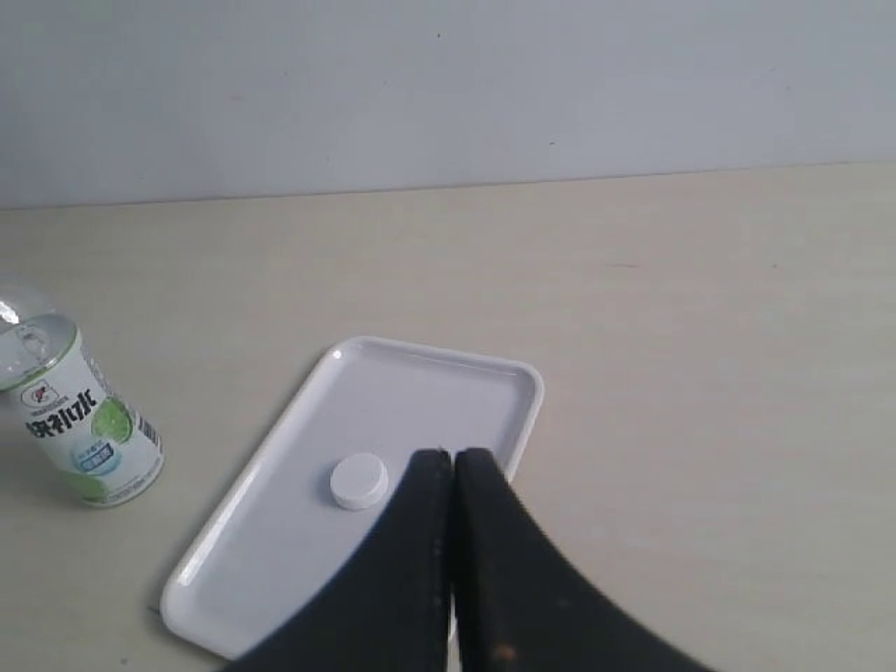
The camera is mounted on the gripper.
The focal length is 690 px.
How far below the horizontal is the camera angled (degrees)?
44
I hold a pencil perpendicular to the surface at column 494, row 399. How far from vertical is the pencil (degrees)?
0
